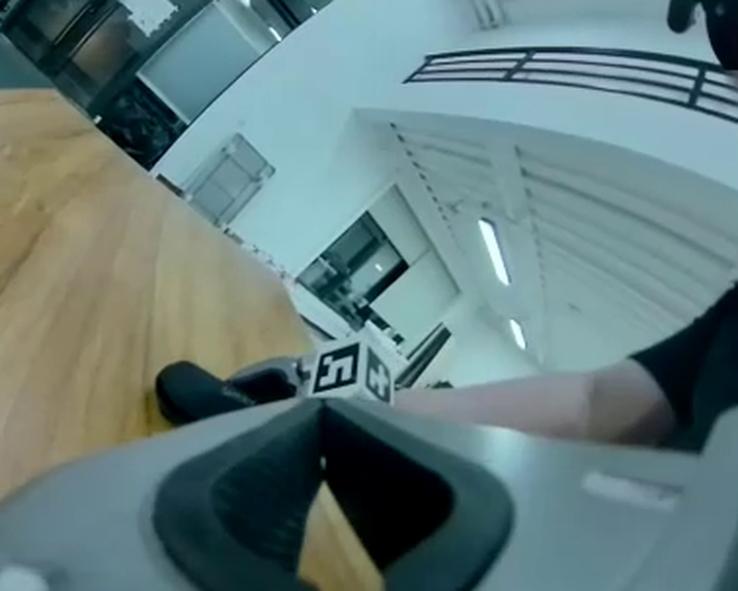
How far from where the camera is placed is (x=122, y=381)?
0.765 feet

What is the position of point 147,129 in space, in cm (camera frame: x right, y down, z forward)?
(-206.5, -155.2, 200.1)

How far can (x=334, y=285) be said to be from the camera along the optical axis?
15.753 ft

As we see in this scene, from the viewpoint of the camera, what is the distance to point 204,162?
256.5 cm

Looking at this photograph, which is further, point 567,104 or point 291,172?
point 291,172

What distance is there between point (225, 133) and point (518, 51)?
307.3cm

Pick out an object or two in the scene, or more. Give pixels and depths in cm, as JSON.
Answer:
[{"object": "case", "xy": [196, 391], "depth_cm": 25.3}]

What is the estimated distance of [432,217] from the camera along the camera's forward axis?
4.436m

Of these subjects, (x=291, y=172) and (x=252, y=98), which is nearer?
(x=252, y=98)

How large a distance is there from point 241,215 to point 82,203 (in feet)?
9.880

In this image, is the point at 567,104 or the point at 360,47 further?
the point at 360,47

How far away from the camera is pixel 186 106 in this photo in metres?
2.404

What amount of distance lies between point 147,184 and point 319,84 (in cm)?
292.1

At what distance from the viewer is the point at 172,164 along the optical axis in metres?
2.426

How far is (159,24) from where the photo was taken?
174.2cm

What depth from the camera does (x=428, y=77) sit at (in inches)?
109.68

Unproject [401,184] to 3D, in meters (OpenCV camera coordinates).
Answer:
(0.475, -1.517, 3.891)

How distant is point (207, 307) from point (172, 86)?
336.0 centimetres
